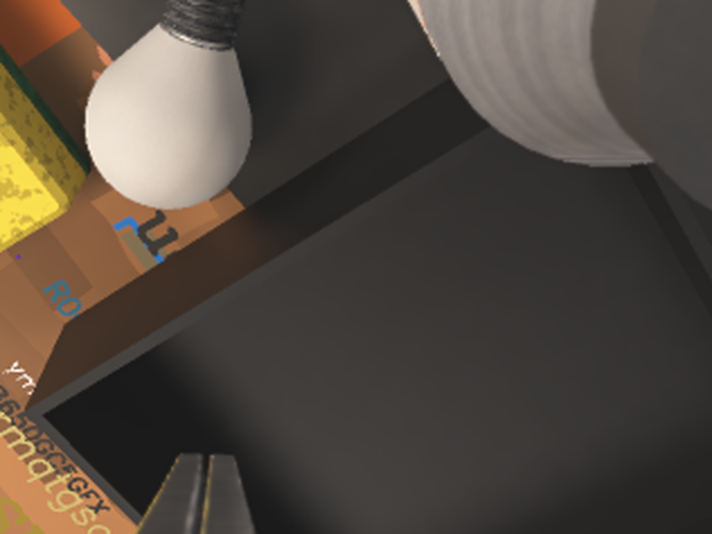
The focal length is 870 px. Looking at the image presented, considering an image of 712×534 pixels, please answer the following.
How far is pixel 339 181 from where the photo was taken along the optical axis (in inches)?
7.96

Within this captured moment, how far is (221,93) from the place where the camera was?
18.3 centimetres

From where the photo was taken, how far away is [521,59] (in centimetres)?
9.7

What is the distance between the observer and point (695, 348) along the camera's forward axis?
25.0cm

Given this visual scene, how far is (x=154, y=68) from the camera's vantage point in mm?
178

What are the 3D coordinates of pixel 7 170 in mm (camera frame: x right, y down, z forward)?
(-79, -22, 192)

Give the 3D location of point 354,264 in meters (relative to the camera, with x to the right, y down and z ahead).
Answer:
(0.000, -0.001, 0.233)

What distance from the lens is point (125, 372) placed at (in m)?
0.245

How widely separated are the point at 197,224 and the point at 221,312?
1.01 inches

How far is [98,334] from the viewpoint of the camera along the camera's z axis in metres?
0.217

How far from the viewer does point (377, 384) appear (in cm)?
25.1

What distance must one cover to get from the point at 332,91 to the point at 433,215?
4.2 centimetres
